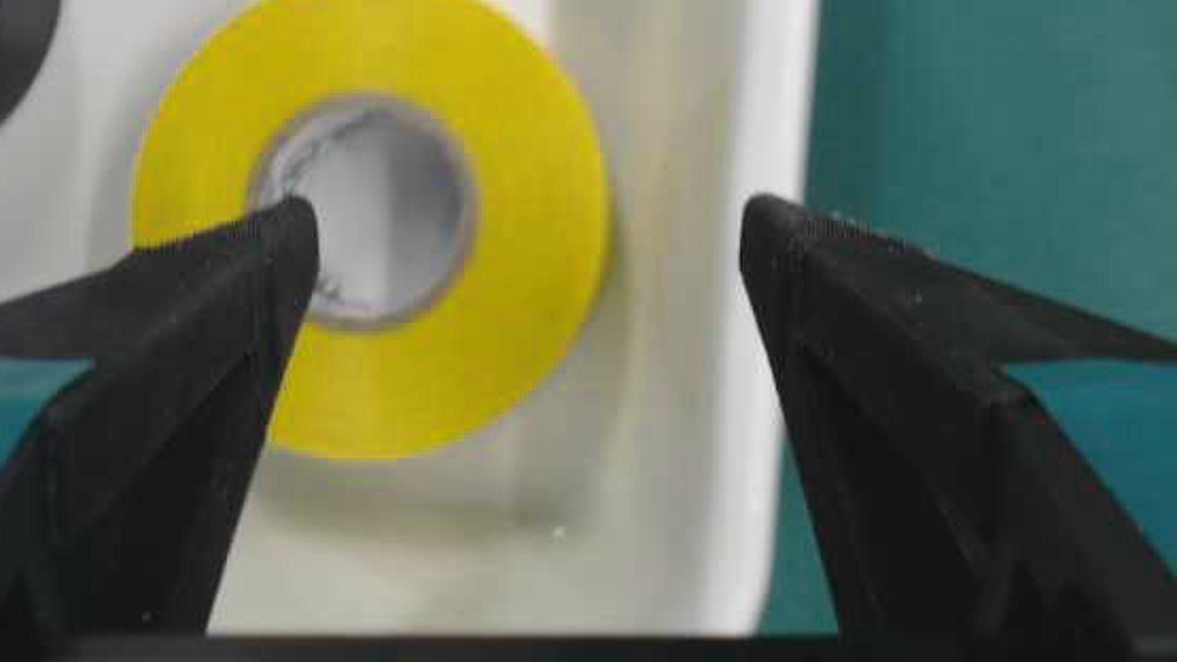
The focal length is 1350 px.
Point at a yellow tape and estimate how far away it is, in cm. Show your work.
Position in the image: (457, 315)
Edges: (246, 11), (519, 403)
Apparent span = sqrt((519 - 246)**2 + (403 - 11)**2) = 478 px
True span ~ 7.5 cm
Distance = focal length * true span / apparent span = 1350 * 7.5 / 478 = 21.2 cm
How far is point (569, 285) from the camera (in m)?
0.200
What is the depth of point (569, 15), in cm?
22.4
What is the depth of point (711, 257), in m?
0.185
